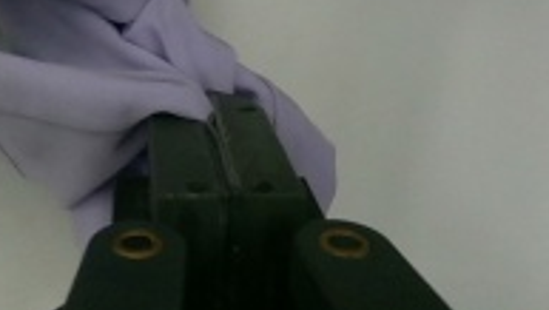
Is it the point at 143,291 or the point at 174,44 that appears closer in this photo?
the point at 143,291

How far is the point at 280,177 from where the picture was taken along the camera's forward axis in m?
0.09

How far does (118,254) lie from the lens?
0.229ft

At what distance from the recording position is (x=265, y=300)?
0.274ft

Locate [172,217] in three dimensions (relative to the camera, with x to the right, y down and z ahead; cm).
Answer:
(-1.3, 0.8, 8.0)

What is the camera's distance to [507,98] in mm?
184

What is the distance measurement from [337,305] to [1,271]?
0.10 metres

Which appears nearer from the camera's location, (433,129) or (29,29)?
(29,29)

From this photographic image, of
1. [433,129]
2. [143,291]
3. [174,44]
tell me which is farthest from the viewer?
[433,129]

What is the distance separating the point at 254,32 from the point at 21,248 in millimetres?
83

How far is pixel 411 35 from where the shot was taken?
0.592ft

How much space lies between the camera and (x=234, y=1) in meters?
0.17

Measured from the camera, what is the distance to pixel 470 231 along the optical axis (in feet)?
0.57

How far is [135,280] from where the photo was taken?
66 mm

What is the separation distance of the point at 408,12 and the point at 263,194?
0.12 meters

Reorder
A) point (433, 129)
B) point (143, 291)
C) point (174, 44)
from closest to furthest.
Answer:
point (143, 291), point (174, 44), point (433, 129)

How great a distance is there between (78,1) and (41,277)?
0.07m

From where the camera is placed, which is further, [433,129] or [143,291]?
[433,129]

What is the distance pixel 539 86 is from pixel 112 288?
15.5 cm

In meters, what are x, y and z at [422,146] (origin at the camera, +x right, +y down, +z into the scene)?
(0.038, -0.003, 0.174)

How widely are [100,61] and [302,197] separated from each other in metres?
0.07

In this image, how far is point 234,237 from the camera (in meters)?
0.08

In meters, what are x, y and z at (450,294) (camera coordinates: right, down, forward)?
(0.042, 0.034, 0.167)
